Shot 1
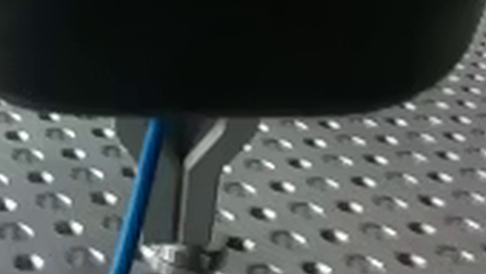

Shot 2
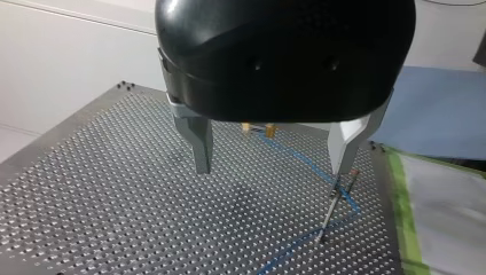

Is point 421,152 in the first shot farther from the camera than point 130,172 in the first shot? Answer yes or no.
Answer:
Yes
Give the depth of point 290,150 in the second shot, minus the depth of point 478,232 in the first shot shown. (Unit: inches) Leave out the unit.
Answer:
25.6
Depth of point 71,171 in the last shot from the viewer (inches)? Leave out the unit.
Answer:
27.2
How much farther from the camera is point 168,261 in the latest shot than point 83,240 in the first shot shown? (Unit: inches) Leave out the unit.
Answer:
13.4
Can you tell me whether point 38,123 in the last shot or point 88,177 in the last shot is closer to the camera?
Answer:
point 88,177 in the last shot
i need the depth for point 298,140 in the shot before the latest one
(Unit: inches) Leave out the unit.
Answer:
11.7
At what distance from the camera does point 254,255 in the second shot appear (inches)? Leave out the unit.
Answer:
23.4
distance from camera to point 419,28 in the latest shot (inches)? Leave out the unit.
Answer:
56.4
